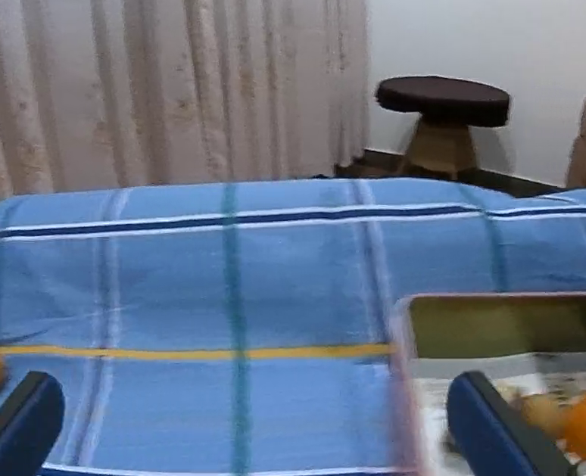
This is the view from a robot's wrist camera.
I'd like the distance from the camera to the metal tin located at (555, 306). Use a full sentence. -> From where the picture was taken, the metal tin located at (555, 306) is about 21.4 centimeters away.
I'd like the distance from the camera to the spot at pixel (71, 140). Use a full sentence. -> From where the picture was taken, the spot at pixel (71, 140) is about 102.9 centimeters away.
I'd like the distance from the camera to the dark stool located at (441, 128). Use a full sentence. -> From where the picture was taken, the dark stool located at (441, 128) is about 188.1 centimeters away.
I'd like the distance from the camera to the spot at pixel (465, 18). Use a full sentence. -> From where the picture was taken, the spot at pixel (465, 18) is about 205.9 centimeters away.
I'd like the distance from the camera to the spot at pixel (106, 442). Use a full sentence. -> From where the picture was taken, the spot at pixel (106, 442) is about 19.0 centimeters away.
